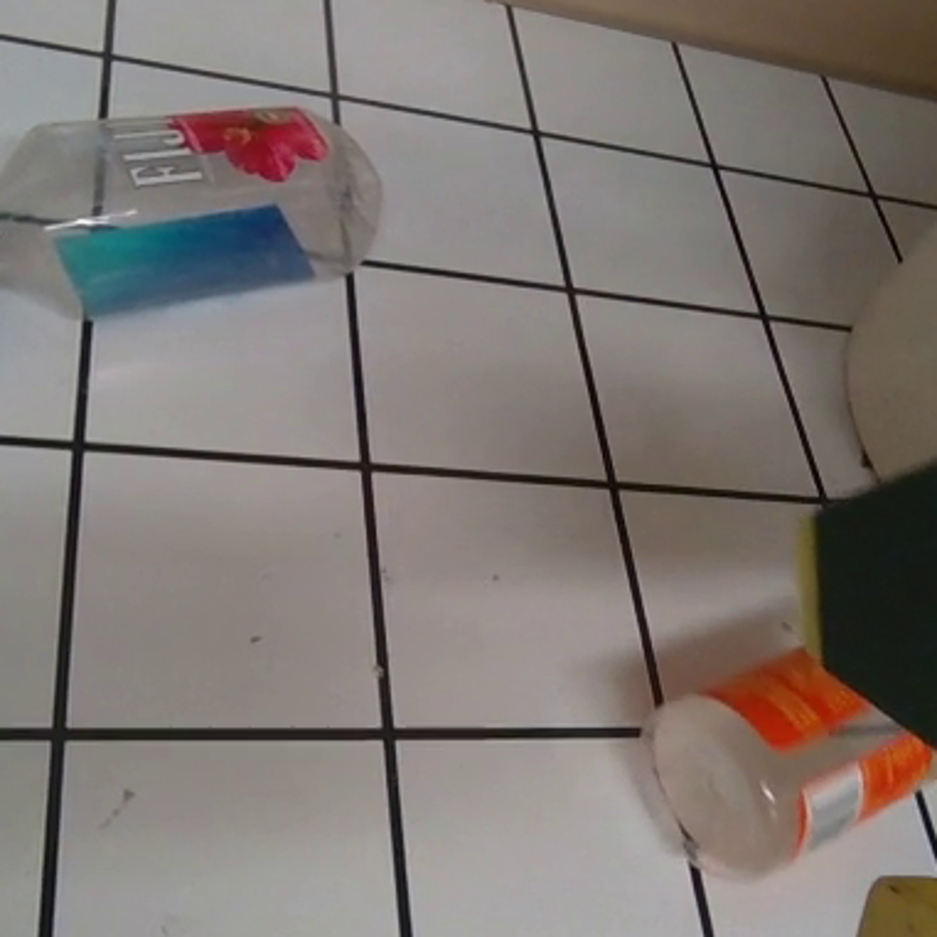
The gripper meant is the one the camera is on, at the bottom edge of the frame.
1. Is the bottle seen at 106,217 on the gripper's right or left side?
Left
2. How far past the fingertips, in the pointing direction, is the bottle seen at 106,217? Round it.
About 28 cm
